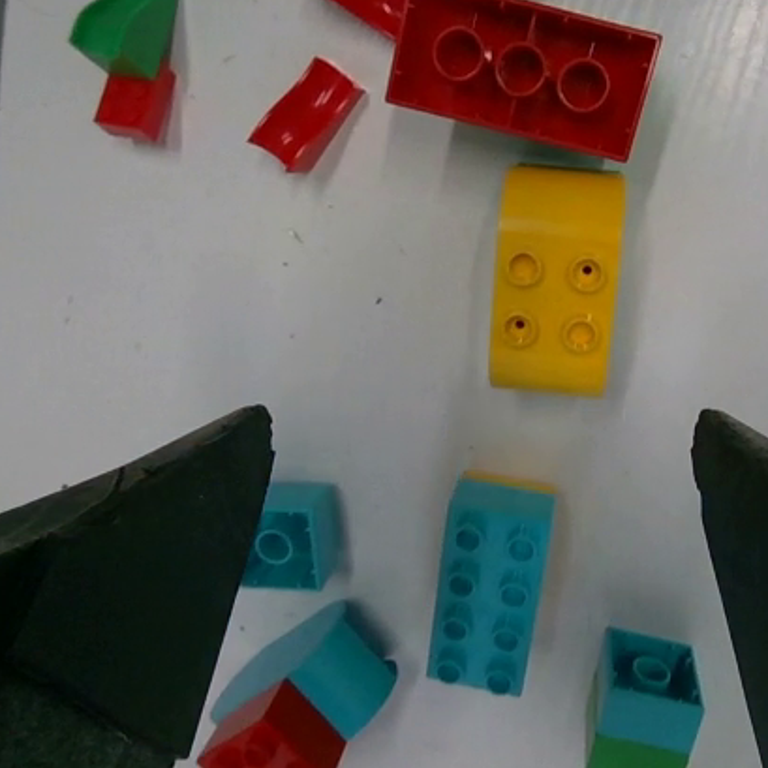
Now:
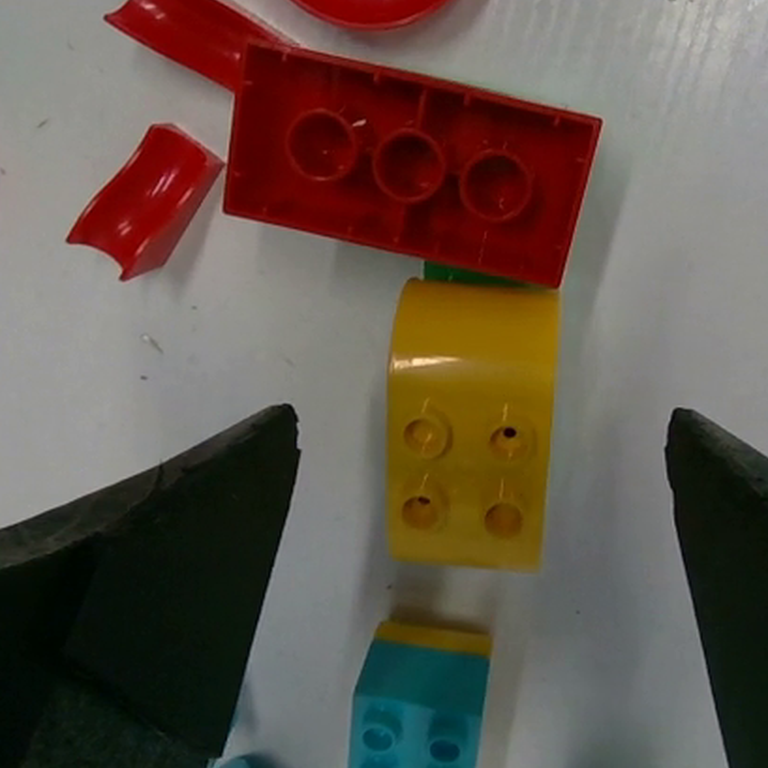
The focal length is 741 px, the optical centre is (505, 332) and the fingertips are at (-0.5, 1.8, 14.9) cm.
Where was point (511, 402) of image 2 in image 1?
[589, 245]
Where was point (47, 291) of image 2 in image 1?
[217, 191]
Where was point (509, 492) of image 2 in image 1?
[586, 314]
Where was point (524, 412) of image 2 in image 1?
[599, 253]
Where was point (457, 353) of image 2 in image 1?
[548, 215]
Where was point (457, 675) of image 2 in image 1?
[530, 501]
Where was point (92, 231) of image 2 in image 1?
[264, 138]
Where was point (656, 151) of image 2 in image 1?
[699, 82]
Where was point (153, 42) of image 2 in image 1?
out of view
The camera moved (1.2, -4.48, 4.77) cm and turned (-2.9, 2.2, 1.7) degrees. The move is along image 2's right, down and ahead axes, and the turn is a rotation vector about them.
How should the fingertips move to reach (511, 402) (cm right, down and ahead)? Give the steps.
In image 1: (589, 245)
Lens distortion: small
With the camera's turn undone = (589, 245) rotated by (2.9, -2.2, -1.7) degrees = (558, 205)
Parallax in y = 205 − 402 = -197 px
Pixels from centre = 205 − 332 = -127 px
Depth = (focal length × move down − pixels from centre × move ahead) / parallax = (741 × (-4.48) − (-127) × 4.77) / (-197) = (-3319.68 − (-605.79)) / (-197) = -2713.89 / (-197) = 13.8 cm
Right of the camera = (x − centre x) × depth / focal length = (511 − 505) × 13.8 / 741 = 0.1 cm
Down from the camera = (y − centre y) × depth / focal length = (402 − 332) × 13.8 / 741 = 1.3 cm
From the fingertips = (right, down, depth) − fingertips = (0.1, 1.3, 13.8) − (-0.5, 1.8, 14.9) = (0.6, -0.5, -1.1) cm
If I closed now, would that point be between the fingertips? maybe
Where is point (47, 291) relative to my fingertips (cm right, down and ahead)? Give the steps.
In image 1: (217, 191)
Lens distortion: small
With the camera's turn undone = (217, 191) rotated by (2.9, -2.2, -1.7) degrees = (176, 158)
Parallax in y = 158 − 291 = -133 px
Pixels from centre = 158 − 332 = -174 px
Depth = (focal length × move down − pixels from centre × move ahead) / parallax = (741 × (-4.48) − (-174) × 4.77) / (-133) = (-3319.68 − (-829.98)) / (-133) = -2489.7 / (-133) = 18.7 cm
Right of the camera = (x − centre x) × depth / focal length = (47 − 505) × 18.7 / 741 = -11.6 cm
Down from the camera = (y − centre y) × depth / focal length = (291 − 332) × 18.7 / 741 = -1.0 cm
From the fingertips = (right, down, depth) − fingertips = (-11.6, -1.0, 18.7) − (-0.5, 1.8, 14.9) = (-11.1, -2.8, 3.8) cm
If I closed now, would that point be between the fingertips? no
